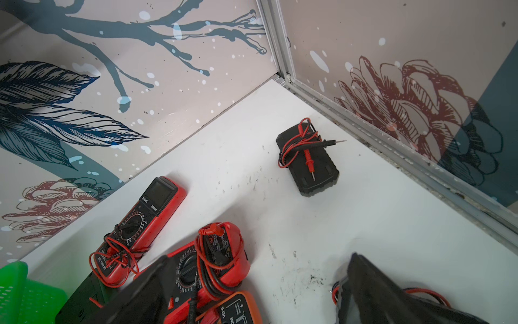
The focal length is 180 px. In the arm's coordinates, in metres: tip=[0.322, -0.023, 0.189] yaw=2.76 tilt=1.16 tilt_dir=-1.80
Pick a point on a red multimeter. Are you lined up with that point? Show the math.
Red multimeter: at (126, 243)
Spot straight below the gripper: (309, 293)
Offset right in the picture ~ -0.315 m
Offset up in the picture ~ 0.074 m
Picture right, in the arm's axes = (cos(yaw), sin(yaw)) = (cos(2.76), sin(2.76)) = (-0.928, 0.372)
Picture up, in the arm's axes = (-sin(yaw), cos(yaw)) = (-0.372, -0.928)
Move = offset right * picture right + offset up * picture up = -0.315 * (-0.928, 0.372) + 0.074 * (-0.372, -0.928) = (0.265, -0.186) m
Target = tip + move = (0.322, -0.023) + (0.265, -0.186) = (0.587, -0.209) m
Distance to move = sqrt(0.265**2 + (-0.186)**2) = 0.324 m
Lined up (within 0.02 m)? 0.324 >= 0.02, so no
